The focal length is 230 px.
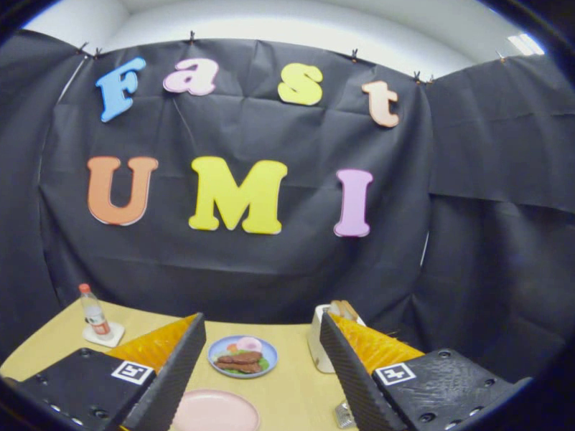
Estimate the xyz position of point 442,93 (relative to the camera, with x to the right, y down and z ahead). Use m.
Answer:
(0.863, -0.760, 0.857)

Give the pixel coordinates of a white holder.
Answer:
[317, 348]

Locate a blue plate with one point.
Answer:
(268,351)

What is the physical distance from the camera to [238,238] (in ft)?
2.743

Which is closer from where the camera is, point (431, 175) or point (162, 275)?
point (162, 275)

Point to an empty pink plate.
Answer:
(216, 415)

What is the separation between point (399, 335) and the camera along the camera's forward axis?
0.960 meters

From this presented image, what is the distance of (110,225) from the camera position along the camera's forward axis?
2.324ft

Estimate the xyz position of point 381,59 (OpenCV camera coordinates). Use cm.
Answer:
(57.6, -105.2, 95.6)

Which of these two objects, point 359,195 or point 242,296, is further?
point 359,195

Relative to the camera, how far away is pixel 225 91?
804 millimetres

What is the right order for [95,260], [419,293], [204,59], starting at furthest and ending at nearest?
[419,293]
[204,59]
[95,260]

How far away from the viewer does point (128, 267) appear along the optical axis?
2.391 feet

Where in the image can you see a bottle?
(95, 312)

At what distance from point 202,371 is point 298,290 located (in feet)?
1.742

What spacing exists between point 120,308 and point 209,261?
43.4 cm

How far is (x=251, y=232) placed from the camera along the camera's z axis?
33.33 inches

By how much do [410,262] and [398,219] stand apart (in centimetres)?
24.8

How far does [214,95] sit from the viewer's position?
794 mm

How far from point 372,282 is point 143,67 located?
1594 millimetres

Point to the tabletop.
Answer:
[301, 399]

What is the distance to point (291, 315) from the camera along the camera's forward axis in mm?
890
